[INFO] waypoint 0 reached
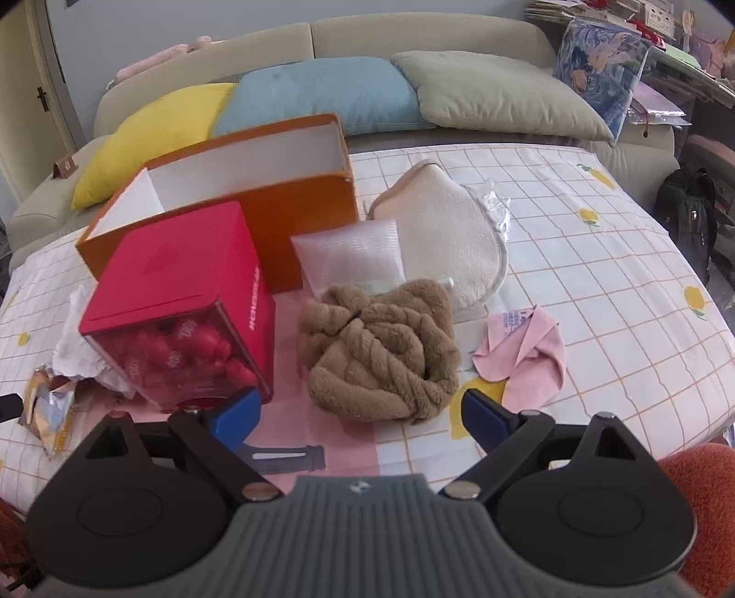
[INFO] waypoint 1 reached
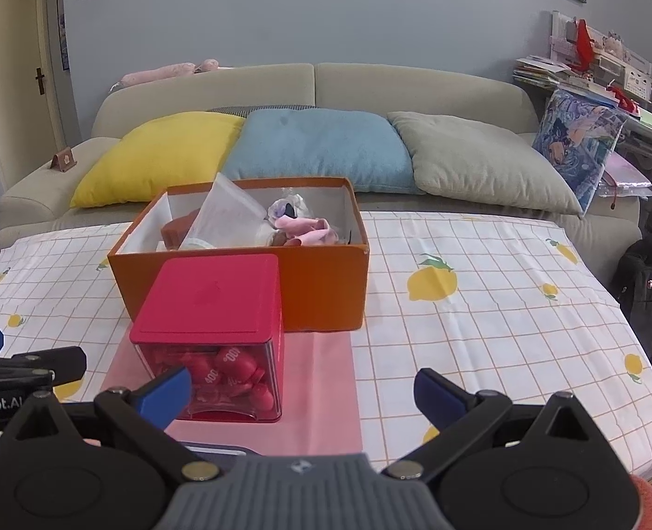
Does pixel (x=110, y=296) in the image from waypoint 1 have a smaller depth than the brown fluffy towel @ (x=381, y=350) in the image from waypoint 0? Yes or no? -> no
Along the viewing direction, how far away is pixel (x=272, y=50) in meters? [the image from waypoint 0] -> 0.947 m
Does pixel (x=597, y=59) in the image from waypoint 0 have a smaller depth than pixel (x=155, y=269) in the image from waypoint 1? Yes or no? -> no
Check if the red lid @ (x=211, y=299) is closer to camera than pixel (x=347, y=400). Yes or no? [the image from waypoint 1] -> yes
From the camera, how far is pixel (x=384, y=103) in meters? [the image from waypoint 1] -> 1.230 m
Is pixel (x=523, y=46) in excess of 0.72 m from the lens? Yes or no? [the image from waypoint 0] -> yes
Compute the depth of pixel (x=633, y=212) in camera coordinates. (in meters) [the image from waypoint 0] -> 0.409 m
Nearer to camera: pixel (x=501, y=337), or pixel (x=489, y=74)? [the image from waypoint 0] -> pixel (x=501, y=337)
